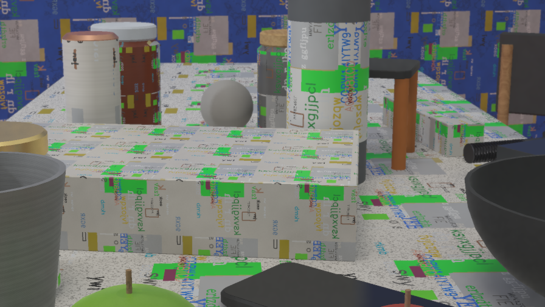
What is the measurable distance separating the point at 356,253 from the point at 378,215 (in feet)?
0.32

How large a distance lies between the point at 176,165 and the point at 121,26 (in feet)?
0.95

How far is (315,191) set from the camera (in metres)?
0.60

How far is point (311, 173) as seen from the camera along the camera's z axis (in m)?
0.63

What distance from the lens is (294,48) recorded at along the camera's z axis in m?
0.79

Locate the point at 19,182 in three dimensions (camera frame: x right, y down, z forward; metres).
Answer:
(-0.133, 0.015, 0.458)

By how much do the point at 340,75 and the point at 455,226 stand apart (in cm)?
17.5

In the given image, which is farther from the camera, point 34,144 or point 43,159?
point 34,144

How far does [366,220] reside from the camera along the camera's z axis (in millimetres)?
705

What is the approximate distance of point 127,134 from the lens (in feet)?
2.48

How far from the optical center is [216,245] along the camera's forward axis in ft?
2.03

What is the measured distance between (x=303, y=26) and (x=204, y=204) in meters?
0.23

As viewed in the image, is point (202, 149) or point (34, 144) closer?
point (34, 144)

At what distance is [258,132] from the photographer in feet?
2.52

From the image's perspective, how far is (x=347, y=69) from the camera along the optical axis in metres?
0.78

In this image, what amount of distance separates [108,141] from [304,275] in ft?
0.81

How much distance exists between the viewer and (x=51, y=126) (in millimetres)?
791

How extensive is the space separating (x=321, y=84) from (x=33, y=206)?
421 millimetres

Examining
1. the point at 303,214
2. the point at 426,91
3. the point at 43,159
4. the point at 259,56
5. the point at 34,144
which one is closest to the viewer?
the point at 43,159

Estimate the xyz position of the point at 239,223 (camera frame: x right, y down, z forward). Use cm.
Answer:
(-2.3, 4.9, 61.3)

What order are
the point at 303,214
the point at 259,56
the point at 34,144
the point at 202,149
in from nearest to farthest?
the point at 34,144, the point at 303,214, the point at 202,149, the point at 259,56

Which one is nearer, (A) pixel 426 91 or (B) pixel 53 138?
(B) pixel 53 138

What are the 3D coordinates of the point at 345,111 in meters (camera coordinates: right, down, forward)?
(0.066, -0.038, 0.787)
